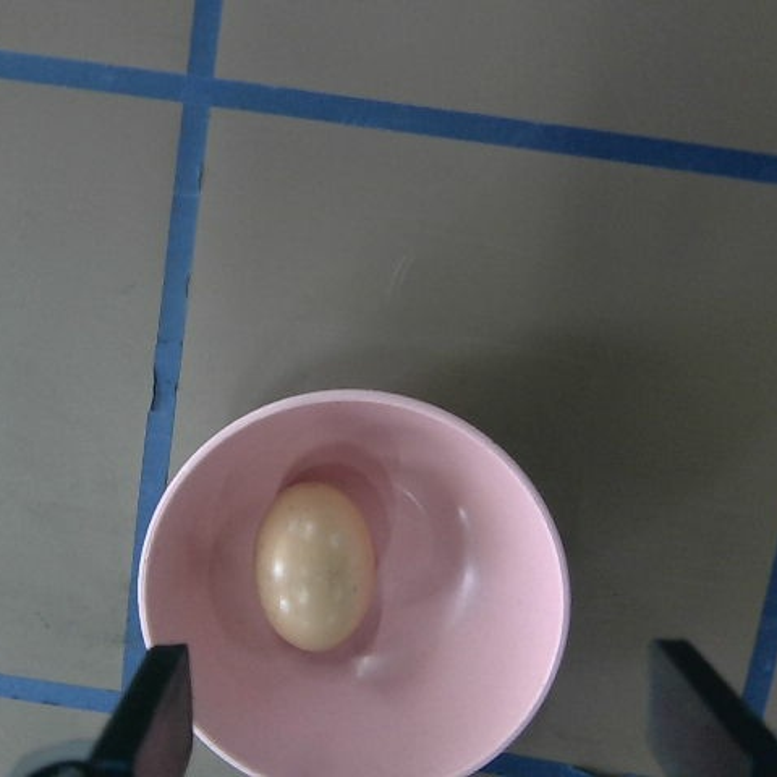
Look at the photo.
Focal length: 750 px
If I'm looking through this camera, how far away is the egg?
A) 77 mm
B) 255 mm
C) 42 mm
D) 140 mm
B

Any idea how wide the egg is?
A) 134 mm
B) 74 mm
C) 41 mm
C

